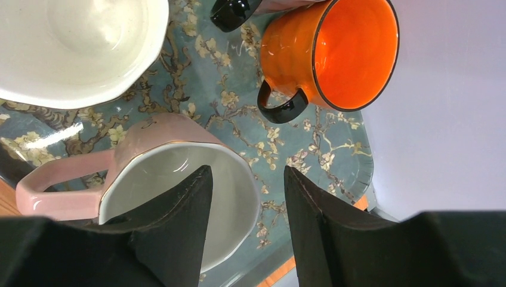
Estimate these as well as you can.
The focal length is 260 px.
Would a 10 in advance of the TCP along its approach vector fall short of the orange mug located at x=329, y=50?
no

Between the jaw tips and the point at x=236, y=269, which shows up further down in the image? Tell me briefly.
In the image, the point at x=236, y=269 appears further down.

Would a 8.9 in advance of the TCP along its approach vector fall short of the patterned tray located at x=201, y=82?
no

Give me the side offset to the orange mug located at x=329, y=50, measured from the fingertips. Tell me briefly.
From here, 3.3 in to the right.

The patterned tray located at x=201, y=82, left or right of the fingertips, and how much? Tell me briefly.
My estimate is 1.5 in to the left.

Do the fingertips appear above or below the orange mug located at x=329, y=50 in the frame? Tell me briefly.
The fingertips appear below the orange mug located at x=329, y=50 in the frame.

